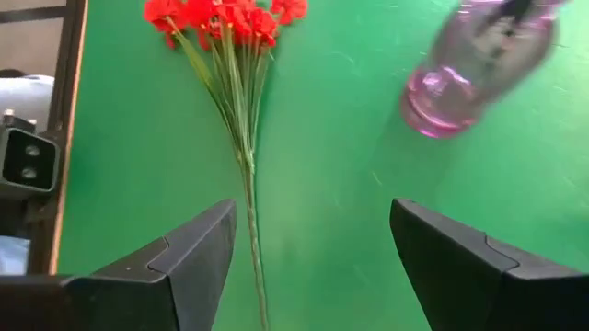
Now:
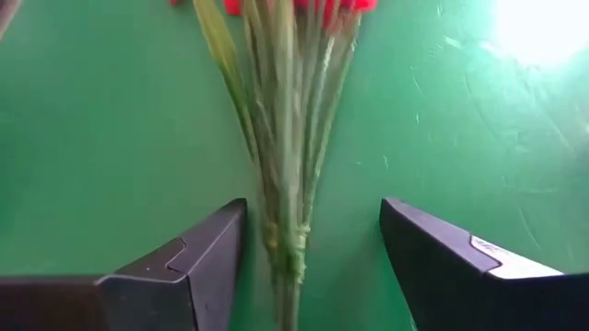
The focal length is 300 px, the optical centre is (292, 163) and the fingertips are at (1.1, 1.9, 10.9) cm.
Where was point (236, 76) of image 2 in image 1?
[216, 94]
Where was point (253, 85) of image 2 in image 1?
[224, 98]
